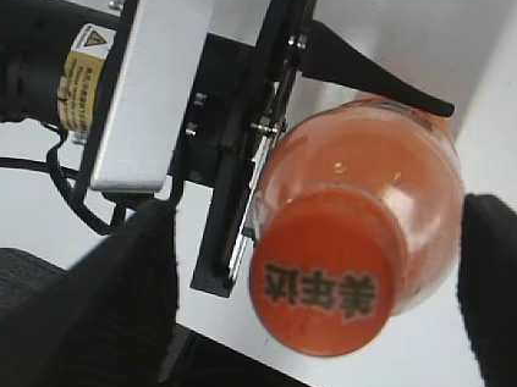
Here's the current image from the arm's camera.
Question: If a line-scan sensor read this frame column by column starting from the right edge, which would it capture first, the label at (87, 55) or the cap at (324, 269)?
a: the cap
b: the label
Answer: a

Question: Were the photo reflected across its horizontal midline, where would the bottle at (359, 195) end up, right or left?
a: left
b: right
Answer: b

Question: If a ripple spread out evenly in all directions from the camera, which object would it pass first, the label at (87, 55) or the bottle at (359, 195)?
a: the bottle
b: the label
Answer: a

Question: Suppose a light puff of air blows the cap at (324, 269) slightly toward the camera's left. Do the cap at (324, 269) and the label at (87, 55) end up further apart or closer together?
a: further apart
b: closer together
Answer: b

